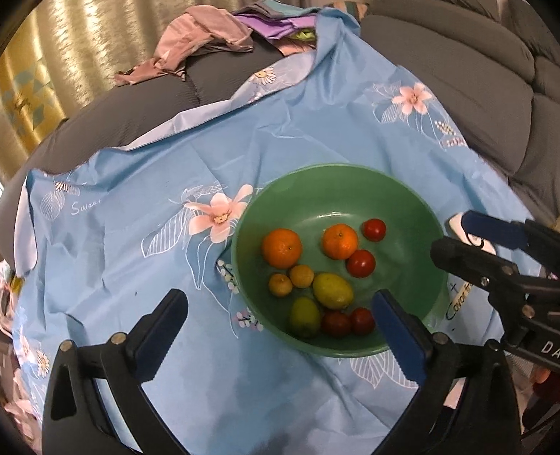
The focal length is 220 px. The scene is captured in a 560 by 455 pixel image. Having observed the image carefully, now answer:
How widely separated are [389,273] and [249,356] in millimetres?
180

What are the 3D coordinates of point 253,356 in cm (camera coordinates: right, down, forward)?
(-2.7, 13.0, 19.5)

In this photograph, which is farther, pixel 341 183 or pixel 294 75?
pixel 294 75

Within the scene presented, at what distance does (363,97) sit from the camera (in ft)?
1.613

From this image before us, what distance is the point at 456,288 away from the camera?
209 mm

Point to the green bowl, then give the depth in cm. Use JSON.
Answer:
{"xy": [408, 195], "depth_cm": 21.3}

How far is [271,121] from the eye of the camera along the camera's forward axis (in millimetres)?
421

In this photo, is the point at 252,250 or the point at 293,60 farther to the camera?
the point at 293,60

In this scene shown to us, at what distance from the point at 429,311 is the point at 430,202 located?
0.237 metres

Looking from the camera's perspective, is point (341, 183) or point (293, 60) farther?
point (293, 60)

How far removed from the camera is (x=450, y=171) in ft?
1.069

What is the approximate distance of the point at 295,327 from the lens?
7.51 inches

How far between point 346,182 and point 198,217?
0.195 metres

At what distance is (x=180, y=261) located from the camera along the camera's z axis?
27.0 centimetres

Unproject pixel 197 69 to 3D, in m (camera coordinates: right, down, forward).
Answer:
(-0.212, -0.403, 0.429)

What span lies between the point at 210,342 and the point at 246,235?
12.8cm

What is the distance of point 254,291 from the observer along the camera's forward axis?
19.8cm

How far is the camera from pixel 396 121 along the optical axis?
0.456 m

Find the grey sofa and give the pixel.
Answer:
(480, 75)
